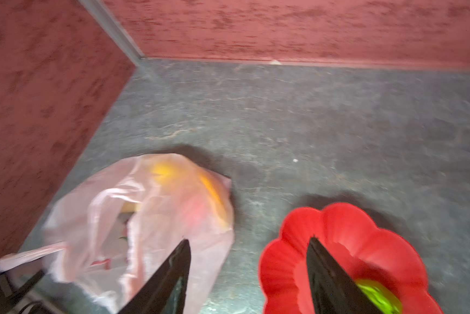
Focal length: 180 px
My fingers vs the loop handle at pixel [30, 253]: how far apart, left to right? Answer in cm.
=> 28.3 centimetres left
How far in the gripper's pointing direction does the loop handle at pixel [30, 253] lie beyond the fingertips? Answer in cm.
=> 9.7 centimetres
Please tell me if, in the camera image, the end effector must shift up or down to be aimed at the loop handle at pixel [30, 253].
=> Down
